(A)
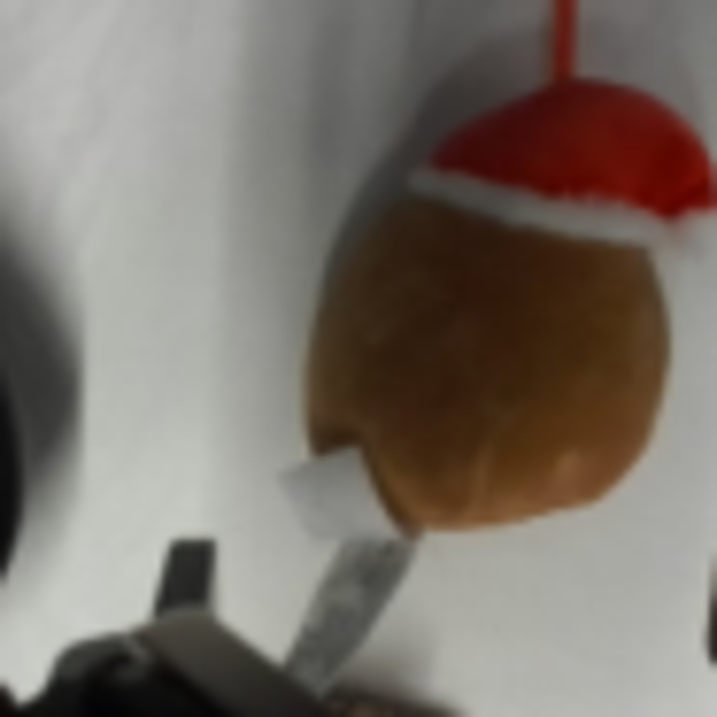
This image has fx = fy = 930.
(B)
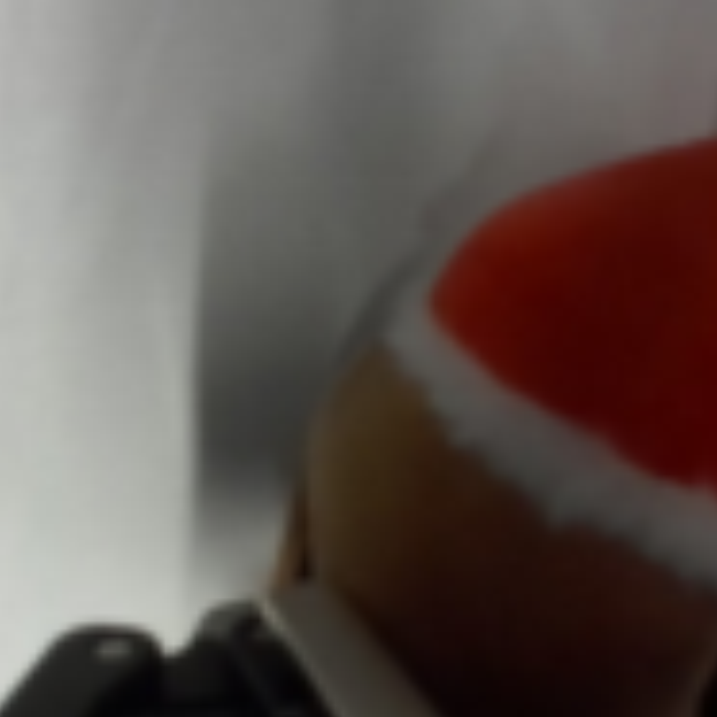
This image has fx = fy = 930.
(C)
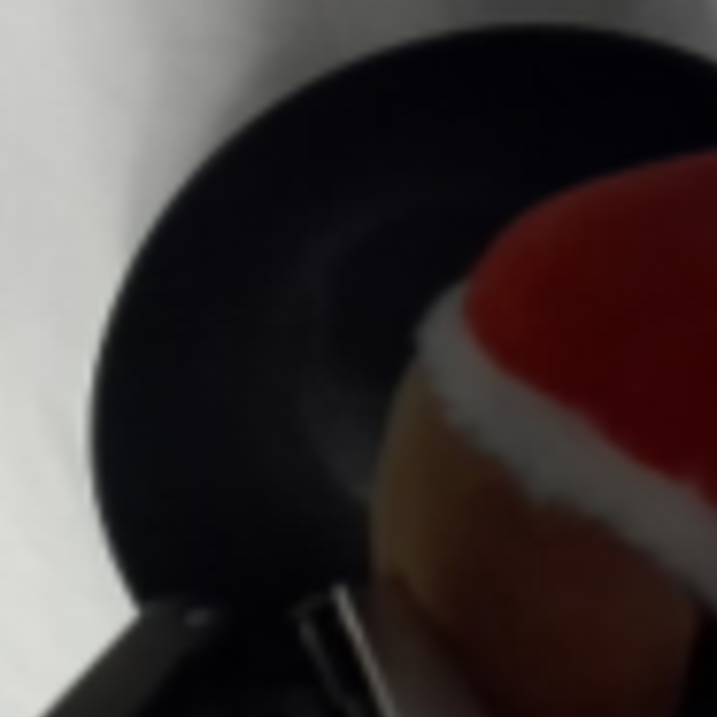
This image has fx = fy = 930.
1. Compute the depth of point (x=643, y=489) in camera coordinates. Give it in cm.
11.3
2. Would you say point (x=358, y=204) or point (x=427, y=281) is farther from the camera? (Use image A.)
point (x=358, y=204)
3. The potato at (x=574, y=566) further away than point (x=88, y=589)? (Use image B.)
No
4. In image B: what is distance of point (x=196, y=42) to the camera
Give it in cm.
14.5
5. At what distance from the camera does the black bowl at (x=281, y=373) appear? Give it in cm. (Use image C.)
24.8
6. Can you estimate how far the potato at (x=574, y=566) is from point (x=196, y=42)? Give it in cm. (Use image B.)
9.5
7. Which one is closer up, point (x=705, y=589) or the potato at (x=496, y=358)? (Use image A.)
potato at (x=496, y=358)
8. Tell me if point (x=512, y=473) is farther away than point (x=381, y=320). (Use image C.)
No
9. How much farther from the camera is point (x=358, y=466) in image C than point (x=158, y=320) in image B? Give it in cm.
10.2
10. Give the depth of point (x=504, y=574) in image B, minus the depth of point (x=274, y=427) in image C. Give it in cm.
-13.5
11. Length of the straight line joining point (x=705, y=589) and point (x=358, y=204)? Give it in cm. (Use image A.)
18.4
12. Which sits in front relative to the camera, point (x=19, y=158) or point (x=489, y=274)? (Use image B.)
point (x=489, y=274)
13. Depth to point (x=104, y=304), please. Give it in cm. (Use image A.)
31.0
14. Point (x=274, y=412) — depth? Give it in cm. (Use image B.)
15.8
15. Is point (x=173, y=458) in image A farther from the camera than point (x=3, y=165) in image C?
Yes
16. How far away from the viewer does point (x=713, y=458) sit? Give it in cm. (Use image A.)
32.8
